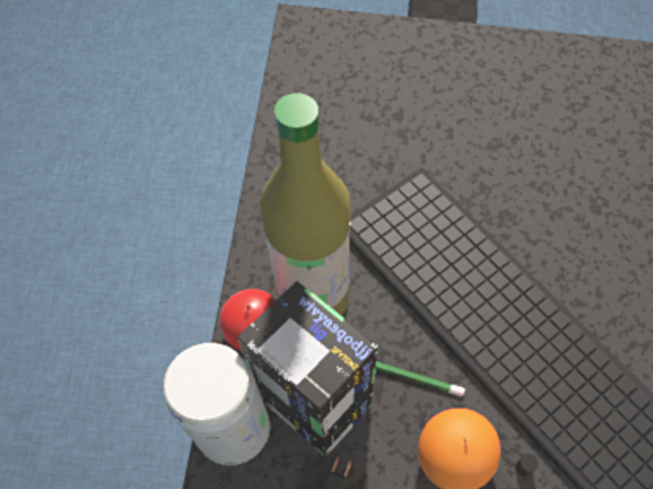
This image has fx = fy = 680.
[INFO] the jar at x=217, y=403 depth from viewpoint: 54 cm
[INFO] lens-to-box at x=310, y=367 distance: 53 cm
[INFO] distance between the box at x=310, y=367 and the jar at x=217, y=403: 8 cm
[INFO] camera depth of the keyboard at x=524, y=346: 69 cm
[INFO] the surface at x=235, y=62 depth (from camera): 219 cm
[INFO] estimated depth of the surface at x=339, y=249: 61 cm
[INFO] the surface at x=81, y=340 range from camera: 174 cm
